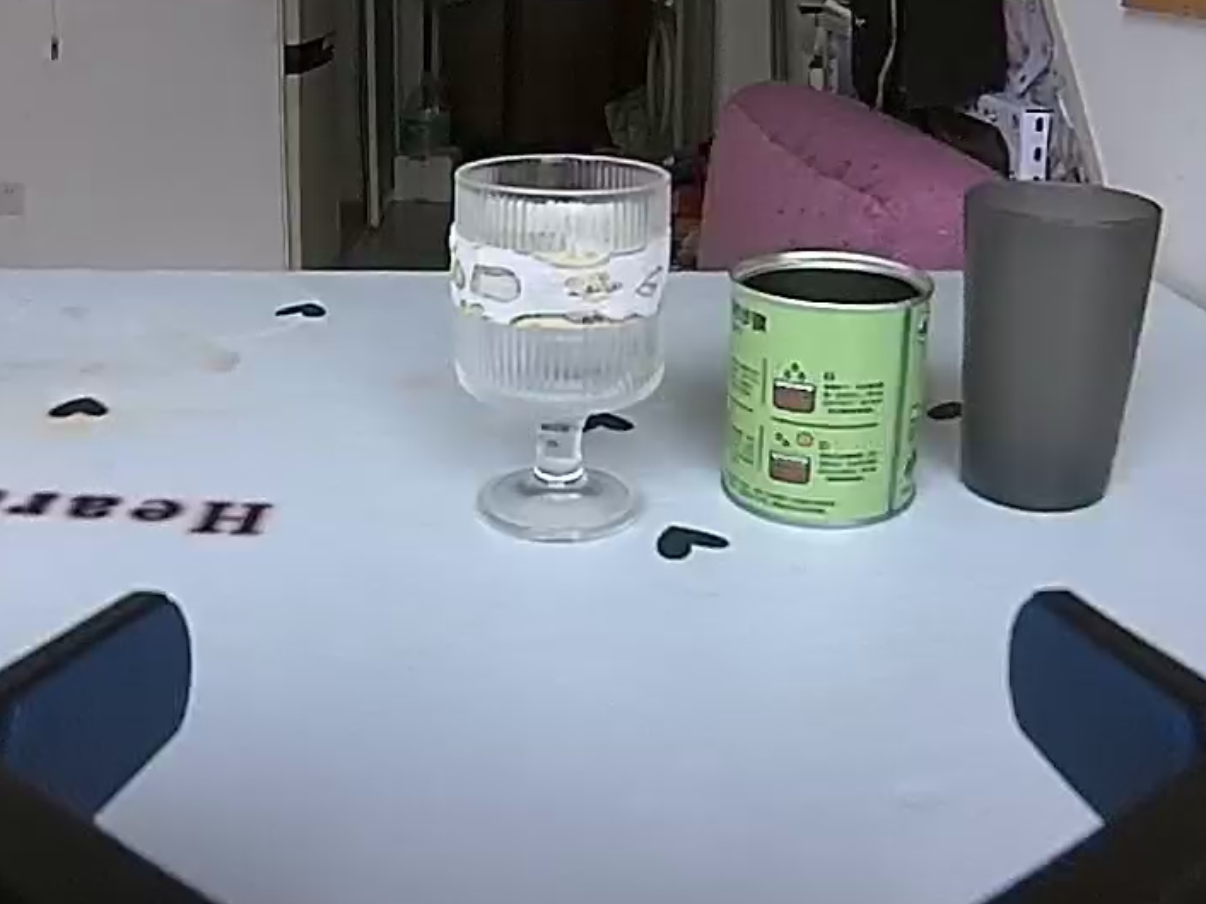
If each half of the frame held a separate inventory, which half's inventory, left or right, would contain the grey cup? -> right
Which side edge of the image, left or right, would the grey cup reach first if pushed sideways along the shortest route out? -> right
